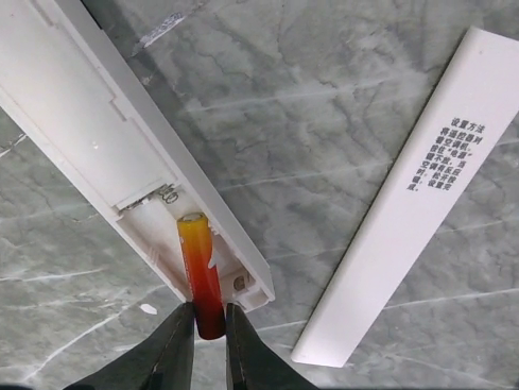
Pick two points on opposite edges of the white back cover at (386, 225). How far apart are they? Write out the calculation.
True span ~ 14.8 cm
Edge pixels: (294, 360), (514, 41)
Apparent span = sqrt((514 - 294)**2 + (360 - 41)**2) = 388 px
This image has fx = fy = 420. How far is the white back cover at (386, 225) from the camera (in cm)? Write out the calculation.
Distance from the camera = focal length * true span / apparent span = 420 * 14.8 / 388 = 16.0 cm
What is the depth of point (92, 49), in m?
0.098
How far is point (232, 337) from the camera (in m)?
0.102
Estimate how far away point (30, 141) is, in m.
0.135
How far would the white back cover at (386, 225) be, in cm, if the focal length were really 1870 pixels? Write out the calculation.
Distance from the camera = focal length * true span / apparent span = 1870 * 14.8 / 388 = 71.3 cm
